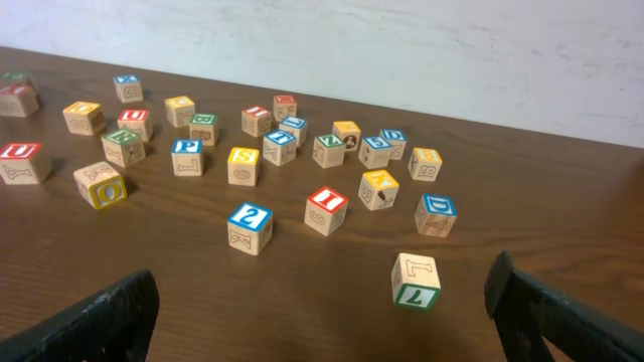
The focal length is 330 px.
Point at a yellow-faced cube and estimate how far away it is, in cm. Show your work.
Pixel: (378, 185)
Opposite edges: (359, 190), (397, 190)
Span in pixels = 397 - 359 = 38 px
Physical span ≈ 4.1 cm
Depth = focal length · physical span / span in pixels = 330 · 4.1 / 38 = 35.6 cm
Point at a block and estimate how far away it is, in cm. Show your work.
Pixel: (327, 202)
Opposite edges: (315, 228), (336, 191)
Span in pixels = √((336 - 315)² + (228 - 191)²) = 43 px
Physical span ≈ 4.2 cm
Depth = focal length · physical span / span in pixels = 330 · 4.2 / 43 = 32.2 cm
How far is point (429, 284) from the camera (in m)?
0.249
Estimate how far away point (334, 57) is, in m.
0.556
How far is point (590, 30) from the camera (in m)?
0.492
